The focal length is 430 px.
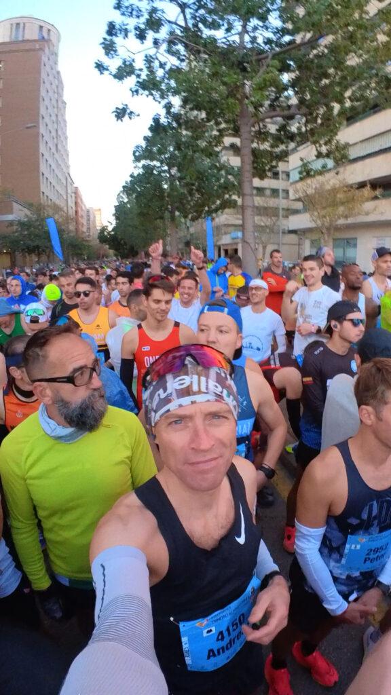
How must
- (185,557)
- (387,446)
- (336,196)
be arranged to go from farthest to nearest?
(336,196) > (387,446) > (185,557)

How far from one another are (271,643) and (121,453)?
4.67 feet

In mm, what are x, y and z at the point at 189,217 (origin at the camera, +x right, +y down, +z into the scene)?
(-224, -4511, 14945)

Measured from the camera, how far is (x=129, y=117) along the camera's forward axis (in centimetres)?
1100

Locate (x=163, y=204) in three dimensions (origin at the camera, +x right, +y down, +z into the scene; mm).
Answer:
(-1076, -4873, 14688)

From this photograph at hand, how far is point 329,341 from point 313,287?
5.79ft

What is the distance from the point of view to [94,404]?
2066 millimetres

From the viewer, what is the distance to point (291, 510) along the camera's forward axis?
11.2 ft

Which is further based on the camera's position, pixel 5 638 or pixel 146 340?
pixel 146 340

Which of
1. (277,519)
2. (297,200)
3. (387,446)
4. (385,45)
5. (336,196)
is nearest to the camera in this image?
(387,446)

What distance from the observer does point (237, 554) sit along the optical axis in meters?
1.54

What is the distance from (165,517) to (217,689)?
0.79 meters

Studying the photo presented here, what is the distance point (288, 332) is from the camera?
6629 millimetres

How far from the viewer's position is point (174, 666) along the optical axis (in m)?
1.57

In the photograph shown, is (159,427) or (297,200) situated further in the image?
(297,200)

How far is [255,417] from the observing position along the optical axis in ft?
9.83

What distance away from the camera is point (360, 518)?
6.60ft

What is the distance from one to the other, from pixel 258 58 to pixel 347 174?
99.8 feet

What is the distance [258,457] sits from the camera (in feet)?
12.7

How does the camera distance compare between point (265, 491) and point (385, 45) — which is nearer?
point (265, 491)

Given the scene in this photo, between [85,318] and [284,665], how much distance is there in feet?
13.5

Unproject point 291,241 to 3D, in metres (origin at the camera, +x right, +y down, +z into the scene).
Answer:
(13.54, -14.98, 60.72)

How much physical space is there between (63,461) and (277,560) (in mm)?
2075
